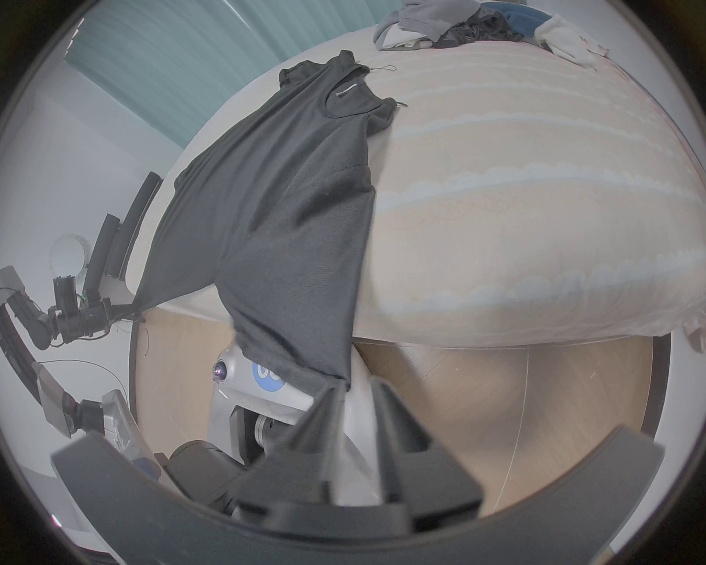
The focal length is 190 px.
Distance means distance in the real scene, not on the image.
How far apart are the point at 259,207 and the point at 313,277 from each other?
109 mm

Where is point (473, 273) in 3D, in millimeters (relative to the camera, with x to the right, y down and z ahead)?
(70, -5, 98)

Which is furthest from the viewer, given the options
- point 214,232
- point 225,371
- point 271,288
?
point 225,371

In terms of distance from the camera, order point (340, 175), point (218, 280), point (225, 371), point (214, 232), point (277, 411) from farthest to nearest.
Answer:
point (225, 371), point (277, 411), point (214, 232), point (218, 280), point (340, 175)

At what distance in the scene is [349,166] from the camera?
12.1 centimetres

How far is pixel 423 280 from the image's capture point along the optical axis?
10.9 centimetres

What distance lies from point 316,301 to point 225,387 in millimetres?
404

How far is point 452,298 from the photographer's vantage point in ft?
0.346

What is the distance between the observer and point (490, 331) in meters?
0.118

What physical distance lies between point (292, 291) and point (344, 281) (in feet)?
0.134

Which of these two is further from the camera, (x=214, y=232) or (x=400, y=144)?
(x=214, y=232)

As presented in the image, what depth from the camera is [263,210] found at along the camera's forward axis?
0.171m

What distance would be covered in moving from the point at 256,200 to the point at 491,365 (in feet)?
1.782

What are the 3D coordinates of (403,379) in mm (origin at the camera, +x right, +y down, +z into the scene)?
(127, 236, 430)

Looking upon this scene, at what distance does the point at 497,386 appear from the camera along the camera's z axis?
340 millimetres

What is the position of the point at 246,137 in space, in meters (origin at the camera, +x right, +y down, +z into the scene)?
(-0.196, -0.269, 0.269)

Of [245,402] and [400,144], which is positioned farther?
[245,402]

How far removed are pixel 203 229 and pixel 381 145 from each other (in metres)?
0.256

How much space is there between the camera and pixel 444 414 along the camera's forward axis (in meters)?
0.365

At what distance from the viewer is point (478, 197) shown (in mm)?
101

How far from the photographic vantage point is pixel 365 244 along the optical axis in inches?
4.82

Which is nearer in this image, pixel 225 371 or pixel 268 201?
pixel 268 201

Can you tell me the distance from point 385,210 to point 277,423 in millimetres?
440
